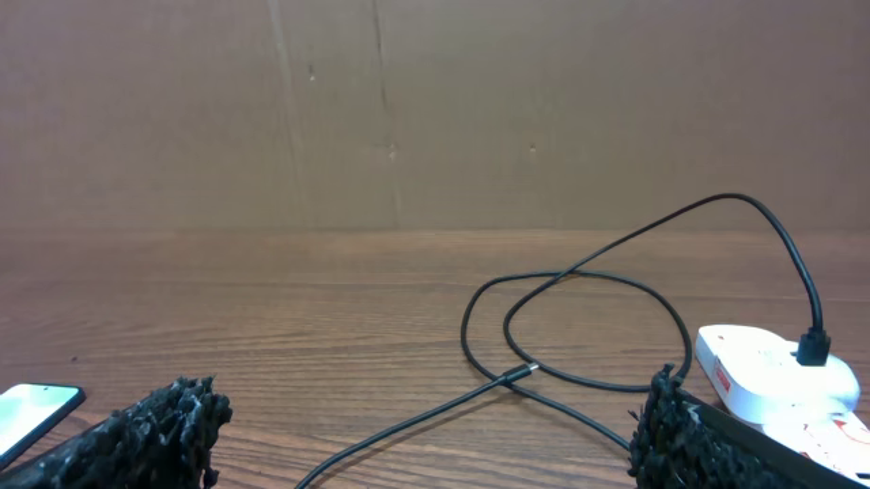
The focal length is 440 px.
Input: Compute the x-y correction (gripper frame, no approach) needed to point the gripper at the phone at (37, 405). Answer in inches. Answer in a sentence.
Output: The sideways and vertical offset from the gripper's axis to the phone at (37, 405) is 12.9 in to the left and 8.0 in down.
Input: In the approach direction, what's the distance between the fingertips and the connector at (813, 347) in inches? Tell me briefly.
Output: Estimated 5.6 in.
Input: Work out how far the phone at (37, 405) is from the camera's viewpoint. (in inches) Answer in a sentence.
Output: The camera is 14.3 in from the phone at (37, 405).
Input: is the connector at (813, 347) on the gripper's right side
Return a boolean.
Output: True
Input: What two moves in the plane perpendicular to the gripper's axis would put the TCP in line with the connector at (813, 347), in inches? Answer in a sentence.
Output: In the gripper's own frame, pointing the fingers straight at the connector at (813, 347) calls for a shift of 9.0 in to the right and 3.7 in down.
